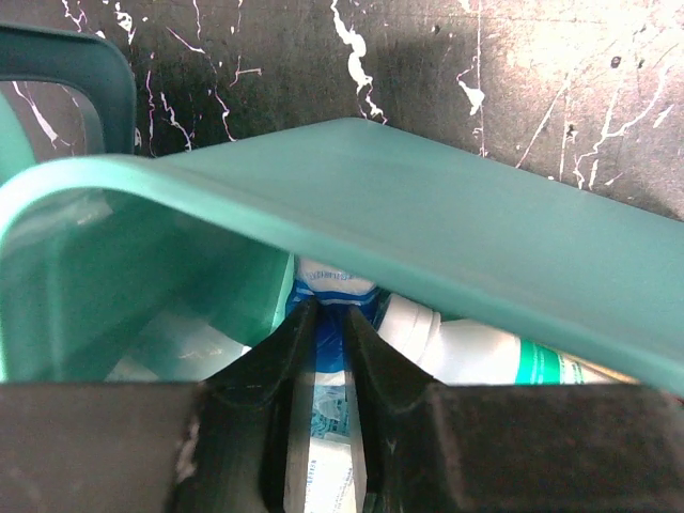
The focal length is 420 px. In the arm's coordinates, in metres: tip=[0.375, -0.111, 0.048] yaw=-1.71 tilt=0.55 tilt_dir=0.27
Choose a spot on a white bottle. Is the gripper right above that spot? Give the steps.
White bottle: at (464, 352)
Spot straight below the gripper: (329, 312)
Error right in the image ≈ 0.047 m
Error up in the image ≈ -0.006 m
Image right, in the arm's axes = (cos(yaw), sin(yaw)) = (cos(-1.71), sin(-1.71)) = (-0.139, -0.990)
Image up, in the arm's axes = (-sin(yaw), cos(yaw)) = (0.990, -0.139)
Move = error right · image right + error up · image up = 0.047 · (-0.139, -0.990) + (-0.006) · (0.990, -0.139) = (-0.012, -0.046) m
Target = tip + move = (0.375, -0.111) + (-0.012, -0.046) = (0.363, -0.157) m
Length of the move = √((-0.012)² + (-0.046)²) = 0.048 m
Lined up (within 0.02 m)? 0.048 ≥ 0.02, so no
